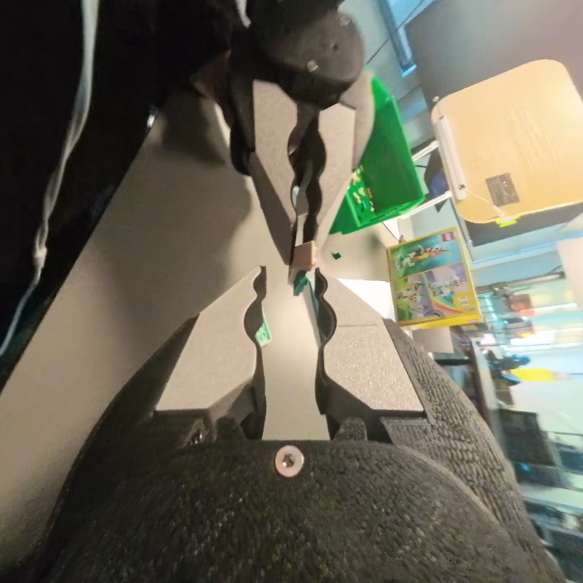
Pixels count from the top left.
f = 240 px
**Question:** Is the spot at (57, 166) set back farther from the camera than the spot at (212, 66)?
**Answer:** no

**Question:** Who's farther from the camera here, the spot at (147, 419) or the spot at (146, 67)?
**Answer:** spot at (146, 67)

**Question:** Does the spot at (159, 110) lie farther from the camera than the spot at (391, 391)?
**Answer:** yes

**Question:** Work out how far the spot at (147, 419) is from the spot at (146, 67). Use inches. Round it. Just the number.
**Answer:** 8

**Question:** What's the depth to the spot at (413, 46) (inches)? Round it. Just the number.
**Answer:** 43

